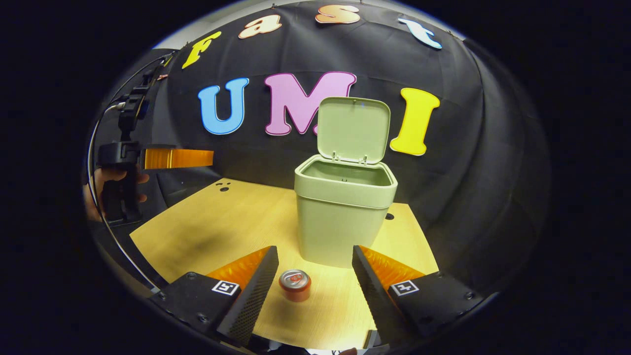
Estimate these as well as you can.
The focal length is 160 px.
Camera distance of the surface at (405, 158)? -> 54.2 cm
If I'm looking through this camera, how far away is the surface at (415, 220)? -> 54.9 cm
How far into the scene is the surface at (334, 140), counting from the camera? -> 41.6 cm
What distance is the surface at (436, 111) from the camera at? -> 39.3 cm
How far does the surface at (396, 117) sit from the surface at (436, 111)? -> 17.7 cm
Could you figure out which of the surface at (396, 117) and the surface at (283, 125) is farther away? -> The surface at (283, 125)
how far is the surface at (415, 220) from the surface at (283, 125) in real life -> 69.2 cm
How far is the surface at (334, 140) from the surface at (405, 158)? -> 32.4 cm
